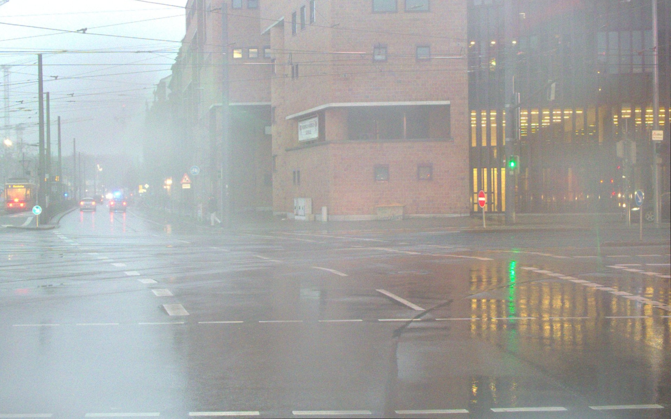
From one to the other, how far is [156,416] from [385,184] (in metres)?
58.8

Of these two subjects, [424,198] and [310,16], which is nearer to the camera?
[424,198]

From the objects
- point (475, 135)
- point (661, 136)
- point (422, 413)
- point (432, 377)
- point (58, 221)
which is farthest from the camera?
point (475, 135)

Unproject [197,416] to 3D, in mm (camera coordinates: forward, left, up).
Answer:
(8111, 918, -1419)

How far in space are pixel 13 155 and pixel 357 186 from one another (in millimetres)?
19362

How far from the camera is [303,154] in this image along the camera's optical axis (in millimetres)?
76804

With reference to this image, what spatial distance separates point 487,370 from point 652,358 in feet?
109

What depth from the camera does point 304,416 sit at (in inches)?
315

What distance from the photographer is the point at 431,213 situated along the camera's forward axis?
66567 millimetres

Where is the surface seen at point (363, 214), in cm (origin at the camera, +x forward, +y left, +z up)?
(6680, -169, -50)

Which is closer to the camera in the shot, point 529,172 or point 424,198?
point 529,172

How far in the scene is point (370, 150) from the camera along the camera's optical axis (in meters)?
66.7

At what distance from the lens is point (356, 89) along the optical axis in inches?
2626

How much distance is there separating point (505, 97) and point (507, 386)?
57.8 meters

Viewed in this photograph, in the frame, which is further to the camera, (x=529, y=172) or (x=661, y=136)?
(x=529, y=172)

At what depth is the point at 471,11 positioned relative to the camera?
66.2 m

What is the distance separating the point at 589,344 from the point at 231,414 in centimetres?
3580

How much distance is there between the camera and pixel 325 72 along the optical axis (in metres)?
70.4

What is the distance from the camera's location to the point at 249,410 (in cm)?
829

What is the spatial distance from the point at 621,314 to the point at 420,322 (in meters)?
29.5

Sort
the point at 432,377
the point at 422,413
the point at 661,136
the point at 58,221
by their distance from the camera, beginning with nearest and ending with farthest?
the point at 422,413 → the point at 432,377 → the point at 661,136 → the point at 58,221

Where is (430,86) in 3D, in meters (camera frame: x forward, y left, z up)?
(66.42, -5.40, 6.54)

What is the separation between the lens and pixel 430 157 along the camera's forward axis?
2615 inches
